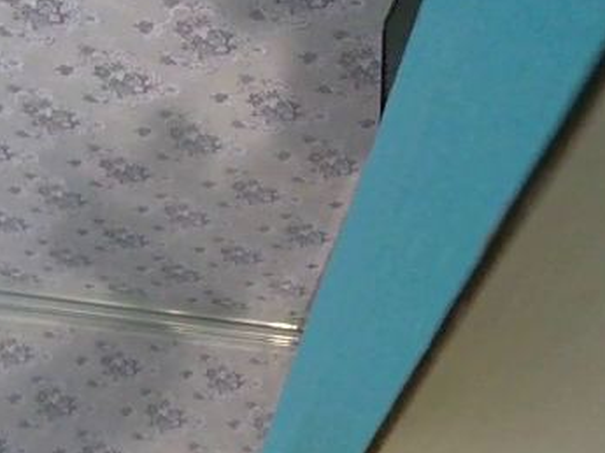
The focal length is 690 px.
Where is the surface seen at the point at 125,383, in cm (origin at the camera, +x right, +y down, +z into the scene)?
(-21.8, 19.3, 82.9)

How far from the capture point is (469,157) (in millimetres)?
51

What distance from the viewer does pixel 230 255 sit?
783 mm

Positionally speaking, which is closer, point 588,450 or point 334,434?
point 334,434

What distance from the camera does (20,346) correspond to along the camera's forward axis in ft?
2.73

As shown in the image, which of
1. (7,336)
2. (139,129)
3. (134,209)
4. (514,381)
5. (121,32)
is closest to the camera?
(514,381)

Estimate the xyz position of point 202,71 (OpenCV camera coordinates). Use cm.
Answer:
(-8.2, -12.7, 56.9)

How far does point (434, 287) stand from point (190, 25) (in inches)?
20.35

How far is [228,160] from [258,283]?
8.59 inches

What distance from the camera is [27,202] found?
2.363 ft

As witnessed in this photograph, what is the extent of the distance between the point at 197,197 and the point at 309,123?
0.16 m

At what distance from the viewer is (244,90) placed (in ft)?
1.92

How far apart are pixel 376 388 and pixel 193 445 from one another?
79.0 cm

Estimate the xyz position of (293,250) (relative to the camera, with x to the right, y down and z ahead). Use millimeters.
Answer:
(-10, 27, 768)

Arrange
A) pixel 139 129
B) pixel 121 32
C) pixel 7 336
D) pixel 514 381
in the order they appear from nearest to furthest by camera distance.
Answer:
pixel 514 381
pixel 121 32
pixel 139 129
pixel 7 336

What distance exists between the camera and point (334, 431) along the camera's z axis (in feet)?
0.23

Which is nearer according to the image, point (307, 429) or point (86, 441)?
point (307, 429)

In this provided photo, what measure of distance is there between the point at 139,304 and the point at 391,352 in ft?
2.80

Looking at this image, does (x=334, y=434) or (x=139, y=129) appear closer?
(x=334, y=434)

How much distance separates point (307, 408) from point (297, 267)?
2.350ft

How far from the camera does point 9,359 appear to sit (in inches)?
32.27

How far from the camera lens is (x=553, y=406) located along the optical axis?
116 millimetres

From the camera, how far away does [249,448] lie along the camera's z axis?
0.81m
